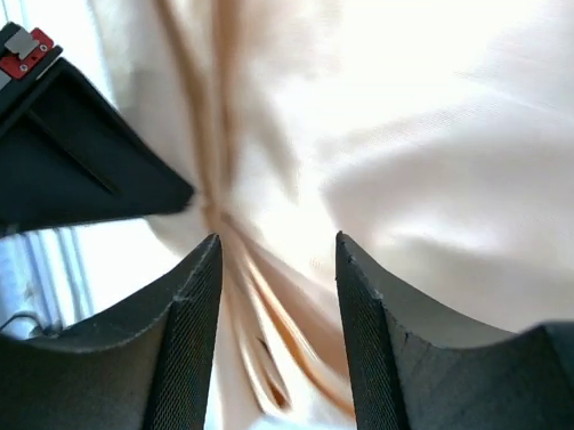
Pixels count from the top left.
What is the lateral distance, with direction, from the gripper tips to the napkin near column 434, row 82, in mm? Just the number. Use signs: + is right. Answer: 55
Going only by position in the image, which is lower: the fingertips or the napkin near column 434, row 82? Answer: the fingertips
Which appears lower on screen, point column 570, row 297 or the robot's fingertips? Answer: point column 570, row 297
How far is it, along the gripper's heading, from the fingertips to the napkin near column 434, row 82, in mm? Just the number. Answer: 46
